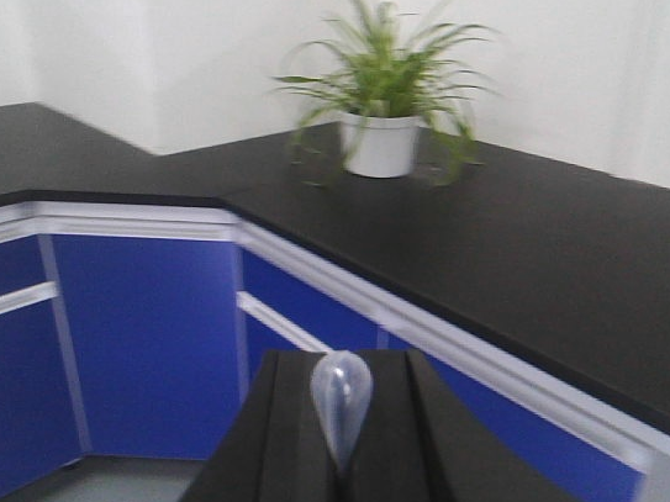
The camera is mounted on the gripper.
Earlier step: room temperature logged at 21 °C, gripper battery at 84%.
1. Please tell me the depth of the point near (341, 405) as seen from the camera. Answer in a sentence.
Measured from the camera, the point near (341, 405) is 0.10 metres away.
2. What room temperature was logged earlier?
The room temperature was logged at 21 °C.
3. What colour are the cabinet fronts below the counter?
Deep blue
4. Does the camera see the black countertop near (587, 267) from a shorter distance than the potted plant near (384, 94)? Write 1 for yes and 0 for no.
1
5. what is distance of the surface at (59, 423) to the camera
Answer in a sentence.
The camera depth at the surface at (59, 423) is 1.33 metres.
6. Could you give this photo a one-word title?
Kitchen
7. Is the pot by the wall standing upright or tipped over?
Standing upright
